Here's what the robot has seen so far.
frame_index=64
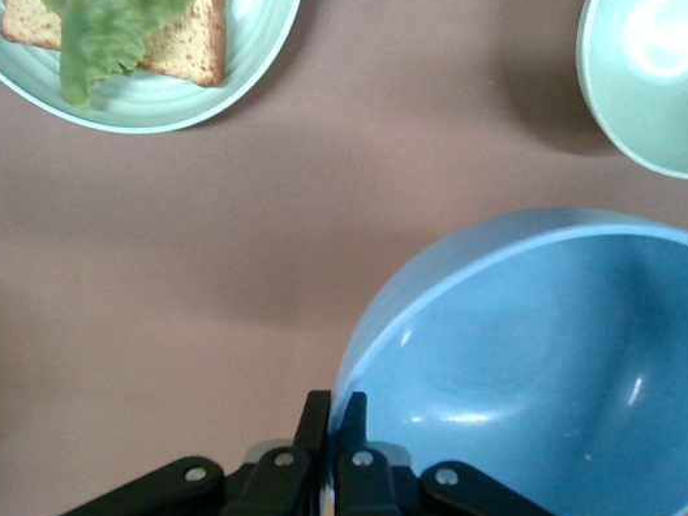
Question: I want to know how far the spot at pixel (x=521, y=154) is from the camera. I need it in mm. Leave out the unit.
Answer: 294

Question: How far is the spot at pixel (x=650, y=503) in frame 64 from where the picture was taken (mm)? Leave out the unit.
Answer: 165

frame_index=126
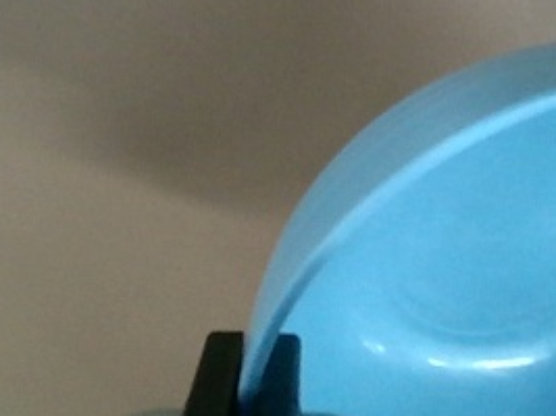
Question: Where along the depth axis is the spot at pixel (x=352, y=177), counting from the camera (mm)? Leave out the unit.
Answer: 134

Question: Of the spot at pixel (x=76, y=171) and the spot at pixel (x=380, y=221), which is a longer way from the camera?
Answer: spot at pixel (x=76, y=171)

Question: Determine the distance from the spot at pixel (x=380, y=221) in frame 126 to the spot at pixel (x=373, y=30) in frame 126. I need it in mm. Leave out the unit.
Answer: 115

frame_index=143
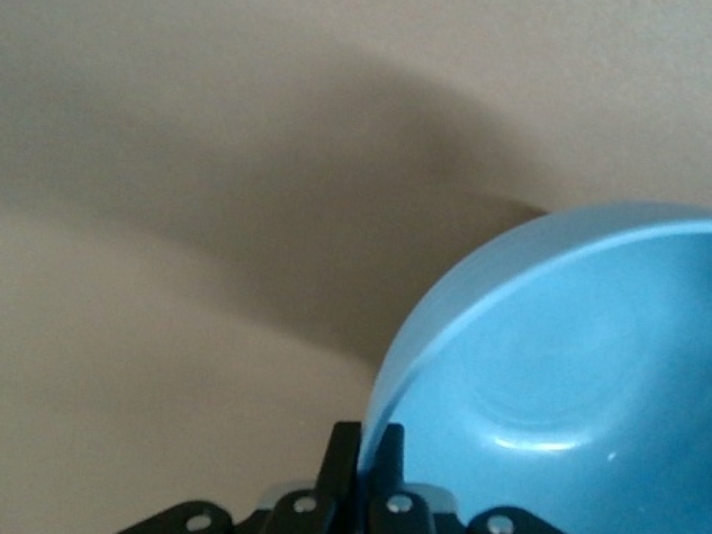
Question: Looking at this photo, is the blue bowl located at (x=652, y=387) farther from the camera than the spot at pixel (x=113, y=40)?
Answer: nope

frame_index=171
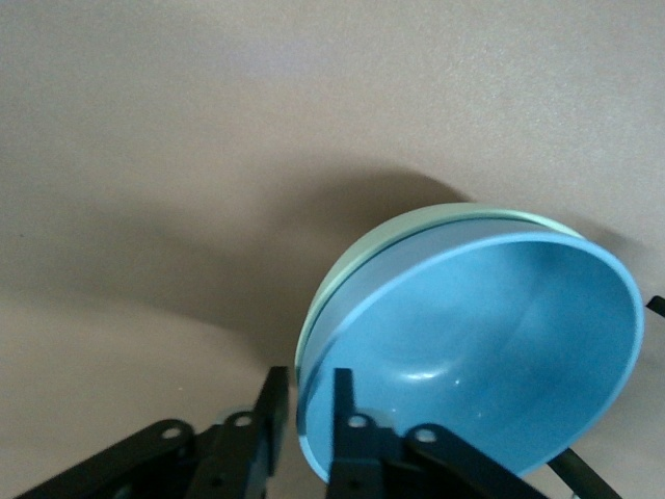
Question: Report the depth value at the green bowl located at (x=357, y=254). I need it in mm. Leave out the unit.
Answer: 136

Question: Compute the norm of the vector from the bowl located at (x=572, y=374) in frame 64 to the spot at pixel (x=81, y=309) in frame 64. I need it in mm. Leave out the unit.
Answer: 322

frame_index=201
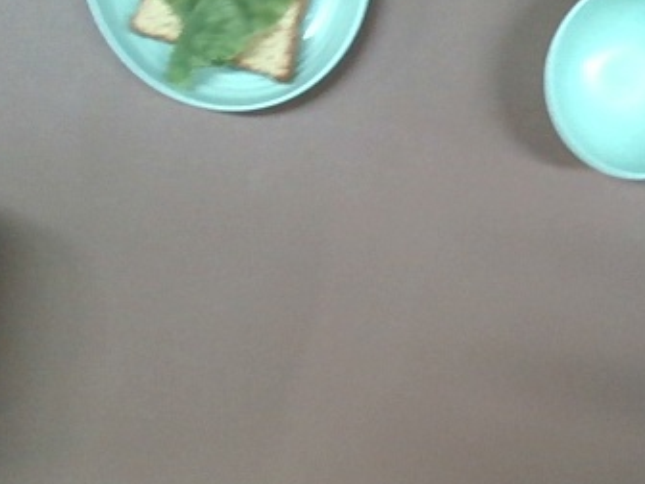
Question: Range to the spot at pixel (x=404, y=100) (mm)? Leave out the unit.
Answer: 558

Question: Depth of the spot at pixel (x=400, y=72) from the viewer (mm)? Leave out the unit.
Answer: 555

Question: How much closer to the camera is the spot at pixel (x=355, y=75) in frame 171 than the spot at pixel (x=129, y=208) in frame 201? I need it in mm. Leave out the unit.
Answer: 441

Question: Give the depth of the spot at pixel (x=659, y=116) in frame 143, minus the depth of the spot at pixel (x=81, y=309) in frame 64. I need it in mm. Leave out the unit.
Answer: -125

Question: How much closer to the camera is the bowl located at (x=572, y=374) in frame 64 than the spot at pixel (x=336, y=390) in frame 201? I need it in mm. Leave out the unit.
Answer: 409

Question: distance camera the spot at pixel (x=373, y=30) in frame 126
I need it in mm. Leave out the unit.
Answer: 280

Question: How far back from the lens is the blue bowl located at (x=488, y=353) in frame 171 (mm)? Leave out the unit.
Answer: 198

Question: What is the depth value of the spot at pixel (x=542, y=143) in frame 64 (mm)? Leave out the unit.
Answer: 291

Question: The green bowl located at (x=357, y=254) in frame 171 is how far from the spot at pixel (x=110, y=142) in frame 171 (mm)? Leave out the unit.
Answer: 115

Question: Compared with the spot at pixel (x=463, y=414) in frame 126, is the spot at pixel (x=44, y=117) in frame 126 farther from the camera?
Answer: yep

